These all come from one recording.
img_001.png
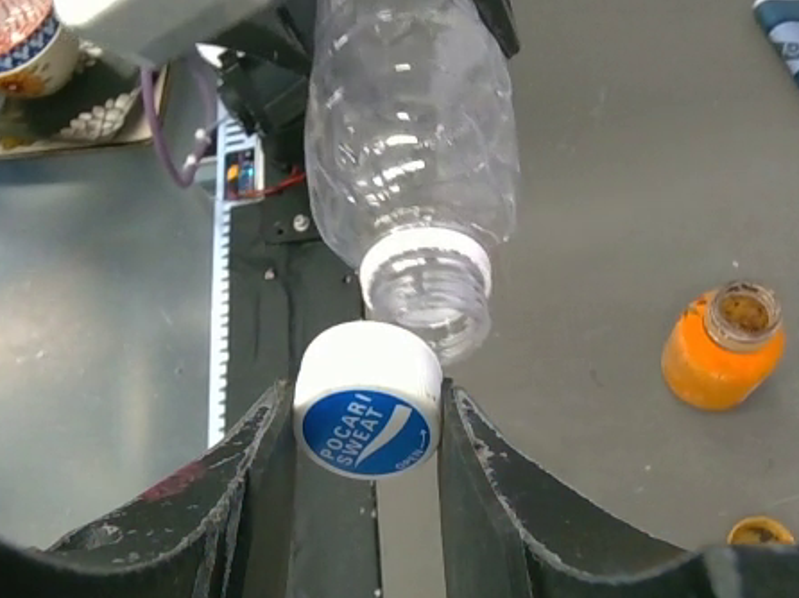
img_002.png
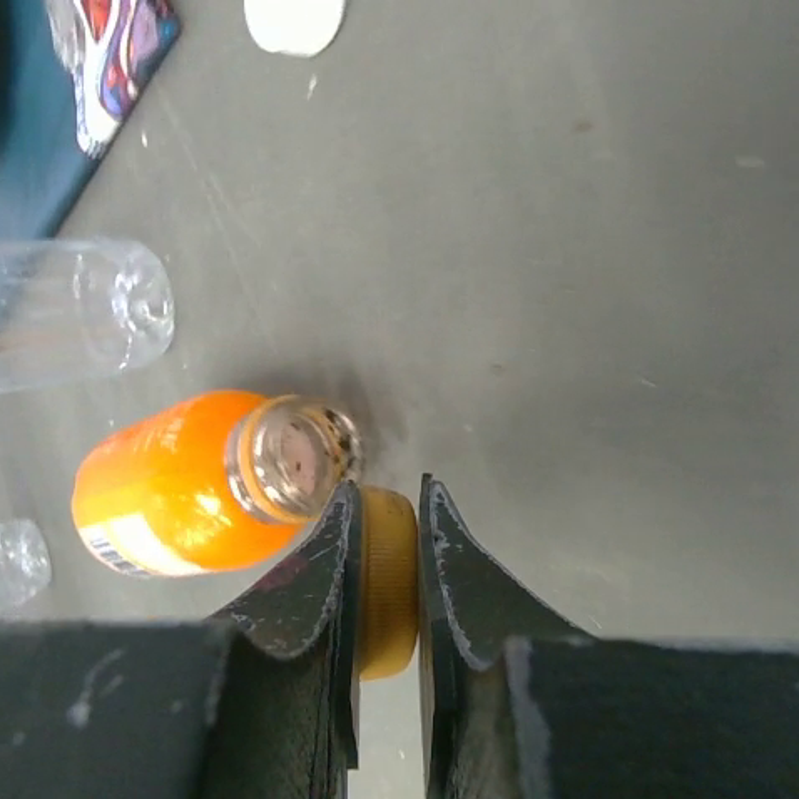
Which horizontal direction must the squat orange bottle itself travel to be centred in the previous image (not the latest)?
Left
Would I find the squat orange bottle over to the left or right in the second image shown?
Left
